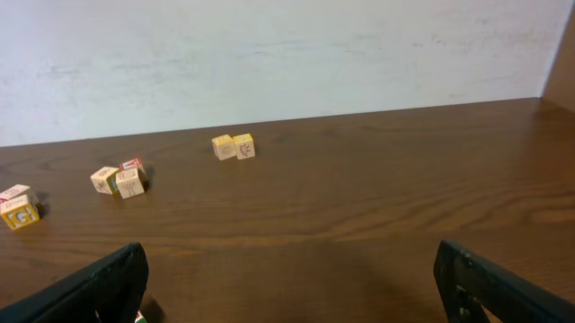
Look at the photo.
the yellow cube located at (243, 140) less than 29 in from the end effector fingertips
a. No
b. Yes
b
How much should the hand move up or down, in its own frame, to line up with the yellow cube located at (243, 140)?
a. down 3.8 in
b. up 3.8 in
a
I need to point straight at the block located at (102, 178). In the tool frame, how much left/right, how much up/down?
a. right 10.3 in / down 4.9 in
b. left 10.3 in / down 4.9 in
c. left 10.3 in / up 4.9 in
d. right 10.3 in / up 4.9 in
b
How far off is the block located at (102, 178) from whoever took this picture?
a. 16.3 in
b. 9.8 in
a
